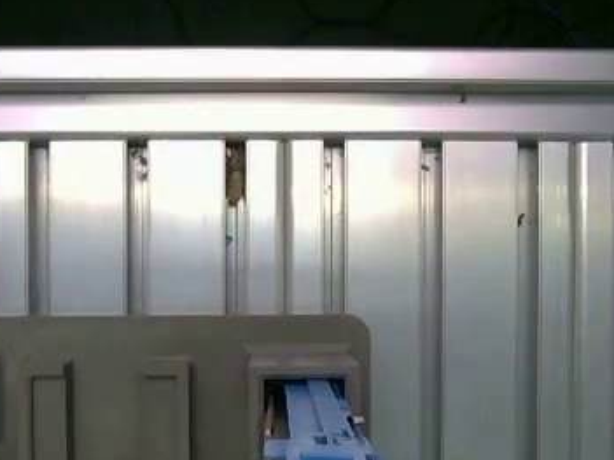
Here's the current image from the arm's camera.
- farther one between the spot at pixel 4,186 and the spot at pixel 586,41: The spot at pixel 586,41
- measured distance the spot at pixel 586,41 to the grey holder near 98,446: 110.4 centimetres
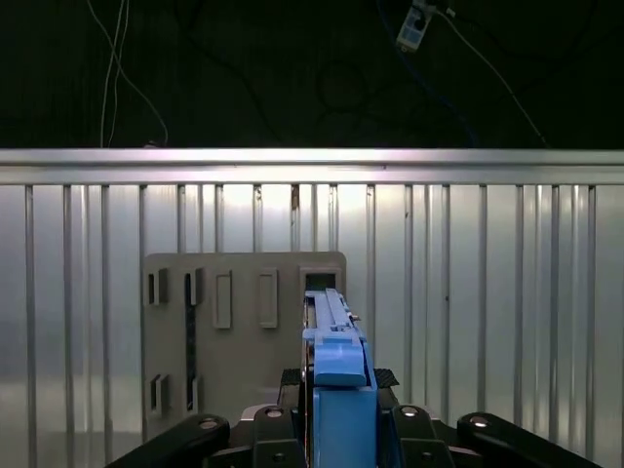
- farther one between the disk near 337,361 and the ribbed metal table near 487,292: The ribbed metal table
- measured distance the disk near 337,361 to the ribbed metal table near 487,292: 33.2 centimetres
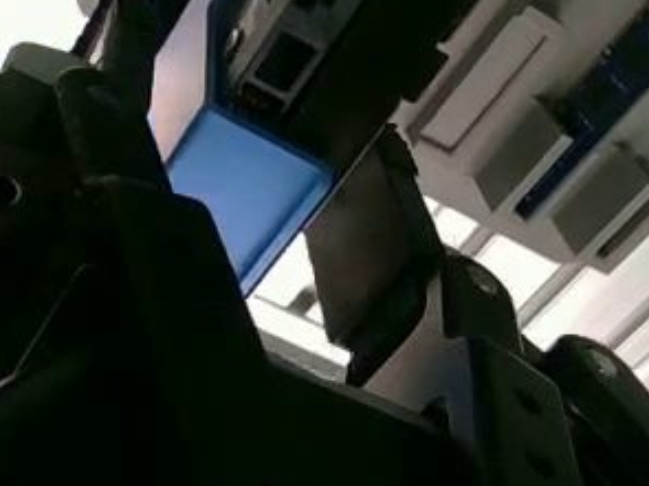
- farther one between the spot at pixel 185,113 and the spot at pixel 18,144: The spot at pixel 185,113
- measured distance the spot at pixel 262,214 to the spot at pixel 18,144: 3.9 centimetres
